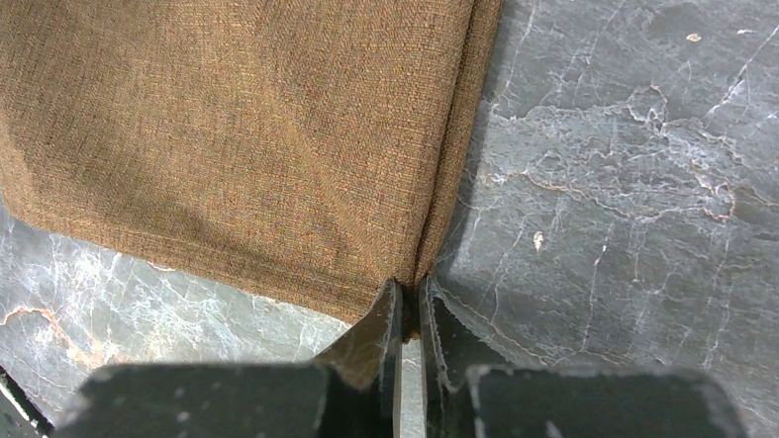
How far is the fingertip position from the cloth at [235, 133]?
9.7 cm in a straight line.
